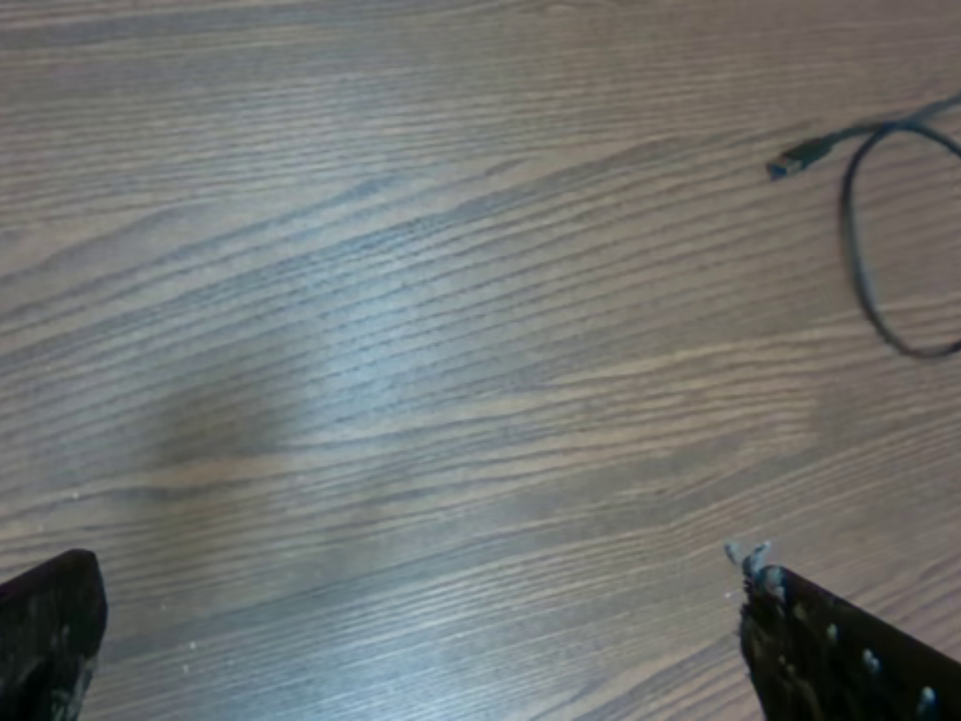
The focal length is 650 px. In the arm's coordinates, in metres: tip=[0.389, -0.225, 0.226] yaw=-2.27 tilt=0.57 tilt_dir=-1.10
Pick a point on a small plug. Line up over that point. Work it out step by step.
Small plug: pixel (809, 151)
Spot straight below the gripper: (320, 459)
Gap right in the picture: about 0.286 m
Gap up in the picture: about 0.182 m
Picture right, in the arm's axes = (cos(yaw), sin(yaw)) = (cos(-2.27), sin(-2.27)) = (-0.644, -0.765)
Picture up, in the arm's axes = (-sin(yaw), cos(yaw)) = (0.765, -0.644)
Move = gap right * picture right + gap up * picture up = 0.286 * (-0.644, -0.765) + 0.182 * (0.765, -0.644) = (-0.045, -0.336) m
Target = tip + move = (0.389, -0.225) + (-0.045, -0.336) = (0.344, -0.561) m
Distance to move = sqrt((-0.045)^2 + (-0.336)^2) = 0.339 m
Lined up before moving (within 0.02 m)? 0.339 >= 0.02, so no
